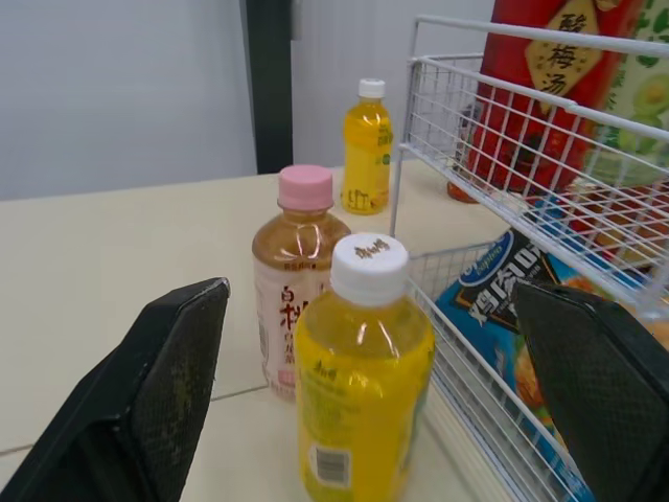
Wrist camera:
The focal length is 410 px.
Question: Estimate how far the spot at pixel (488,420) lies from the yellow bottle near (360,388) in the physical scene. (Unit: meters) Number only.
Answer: 0.151

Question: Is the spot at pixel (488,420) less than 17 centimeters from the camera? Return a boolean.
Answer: false

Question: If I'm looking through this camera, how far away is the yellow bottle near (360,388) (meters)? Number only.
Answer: 0.158

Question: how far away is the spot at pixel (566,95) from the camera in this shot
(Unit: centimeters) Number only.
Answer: 19.2

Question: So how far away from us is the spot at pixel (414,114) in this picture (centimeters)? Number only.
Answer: 26.7

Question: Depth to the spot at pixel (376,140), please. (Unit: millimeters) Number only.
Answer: 470

